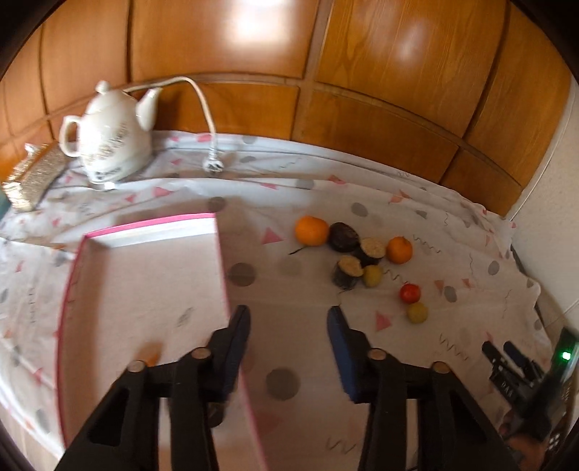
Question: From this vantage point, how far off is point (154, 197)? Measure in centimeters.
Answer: 27.4 cm

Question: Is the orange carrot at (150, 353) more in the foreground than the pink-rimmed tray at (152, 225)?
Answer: yes

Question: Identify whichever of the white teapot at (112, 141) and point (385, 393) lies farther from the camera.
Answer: the white teapot at (112, 141)

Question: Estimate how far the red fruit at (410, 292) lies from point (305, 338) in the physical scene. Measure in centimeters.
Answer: 14.2 cm

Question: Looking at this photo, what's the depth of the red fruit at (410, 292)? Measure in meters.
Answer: 0.241 m

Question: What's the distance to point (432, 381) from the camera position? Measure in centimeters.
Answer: 5.7 cm

